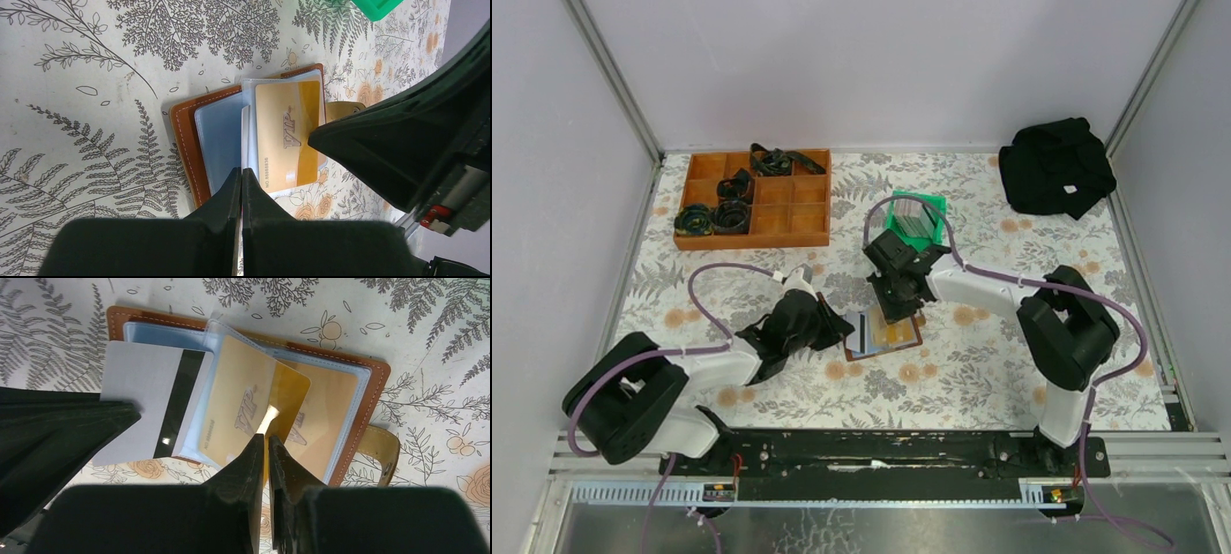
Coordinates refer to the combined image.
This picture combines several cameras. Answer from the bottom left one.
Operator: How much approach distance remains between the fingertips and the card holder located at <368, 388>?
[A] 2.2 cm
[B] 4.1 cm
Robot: [A] 2.2 cm
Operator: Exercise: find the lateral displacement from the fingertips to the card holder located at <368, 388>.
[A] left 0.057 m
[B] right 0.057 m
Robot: [B] right 0.057 m
